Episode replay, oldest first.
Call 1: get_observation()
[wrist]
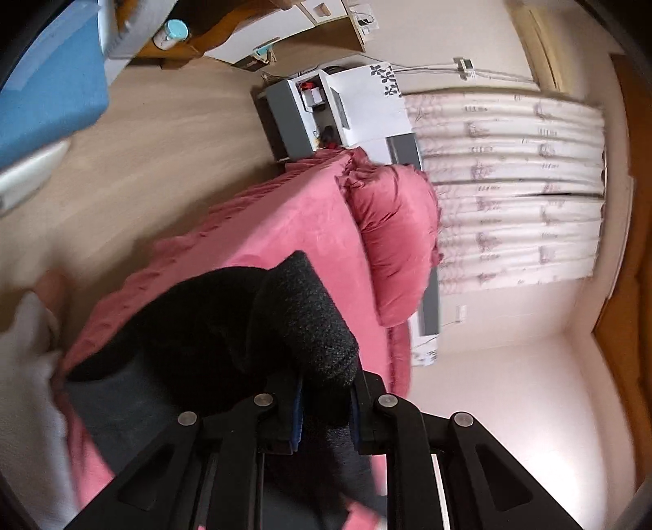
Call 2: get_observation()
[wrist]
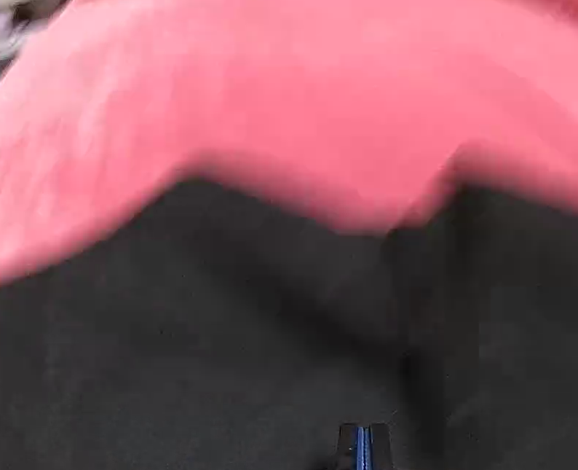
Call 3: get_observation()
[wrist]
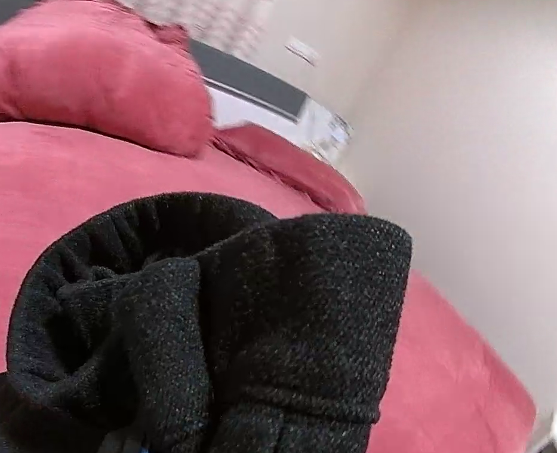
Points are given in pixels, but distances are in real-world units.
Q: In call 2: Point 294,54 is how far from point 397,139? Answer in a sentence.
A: From point 397,139 to point 294,54 it is 0.6 feet.
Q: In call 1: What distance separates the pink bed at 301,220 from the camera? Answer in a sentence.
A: The image puts the pink bed at 301,220 at a depth of 1.9 feet.
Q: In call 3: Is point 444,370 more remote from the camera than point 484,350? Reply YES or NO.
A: NO.
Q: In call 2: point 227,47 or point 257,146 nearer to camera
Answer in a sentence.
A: Of point 227,47 and point 257,146, the lower depth value goes to point 257,146.
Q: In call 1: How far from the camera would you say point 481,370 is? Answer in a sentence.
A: The camera is separated from point 481,370 by 7.2 feet.
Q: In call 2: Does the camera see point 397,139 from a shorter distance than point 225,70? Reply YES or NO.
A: YES.
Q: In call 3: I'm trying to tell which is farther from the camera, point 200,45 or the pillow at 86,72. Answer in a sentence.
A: As for point 200,45 and the pillow at 86,72, the farther away is point 200,45.
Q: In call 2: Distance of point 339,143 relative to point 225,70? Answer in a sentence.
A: In the real scene, point 225,70 and point 339,143 are separated by 0.5 feet, point to point.
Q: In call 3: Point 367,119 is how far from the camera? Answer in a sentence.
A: The image puts point 367,119 at a depth of 8.1 feet.
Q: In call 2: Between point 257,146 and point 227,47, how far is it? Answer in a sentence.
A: The vector from point 227,47 to point 257,146 has a length of 0.7 feet.
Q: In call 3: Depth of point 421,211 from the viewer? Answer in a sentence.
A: The scene depth at point 421,211 is 6.8 feet.
